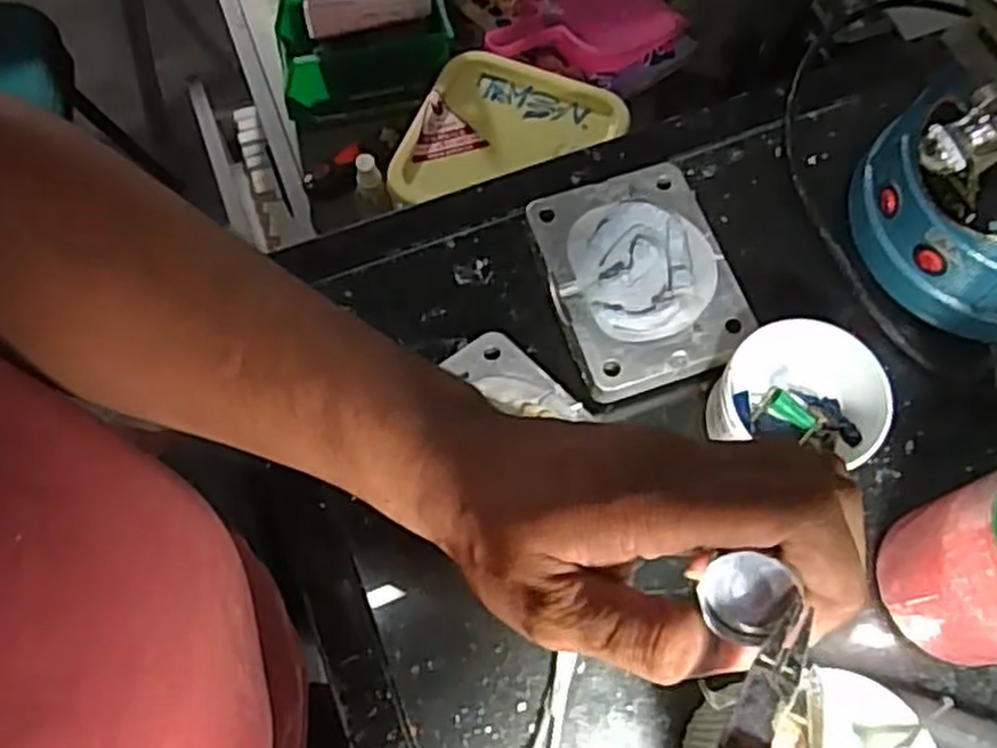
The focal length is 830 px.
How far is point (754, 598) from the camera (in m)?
0.210
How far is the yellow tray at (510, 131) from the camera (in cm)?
72.4
